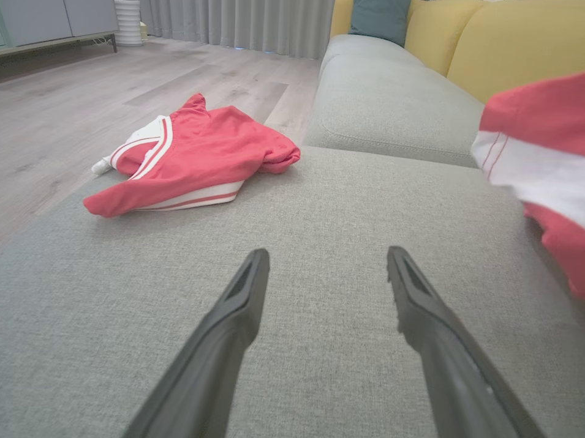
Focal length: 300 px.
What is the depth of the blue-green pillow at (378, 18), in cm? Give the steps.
Real span ≈ 43.9 cm
Edge pixels: (351, 14), (406, 22)
Apparent span = √((406 − 351)² + (22 − 14)²) = 56 px
Distance from the camera = focal length × real span / apparent span = 300 × 43.9 / 56 = 235.2 cm
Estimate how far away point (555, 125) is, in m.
0.154
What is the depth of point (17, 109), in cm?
130.7
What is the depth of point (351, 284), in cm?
22.7
